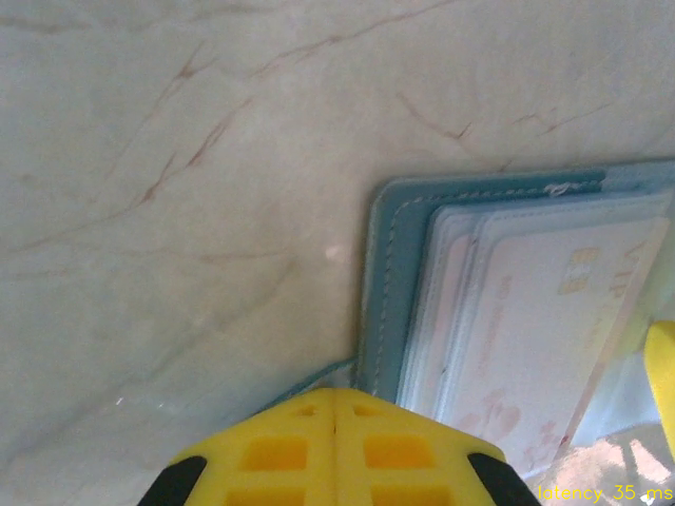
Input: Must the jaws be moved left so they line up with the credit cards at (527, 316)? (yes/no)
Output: No
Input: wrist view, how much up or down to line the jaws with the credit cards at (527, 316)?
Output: Up 1.7 centimeters
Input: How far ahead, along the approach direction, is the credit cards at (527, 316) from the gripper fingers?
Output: Approx. 1.3 centimeters
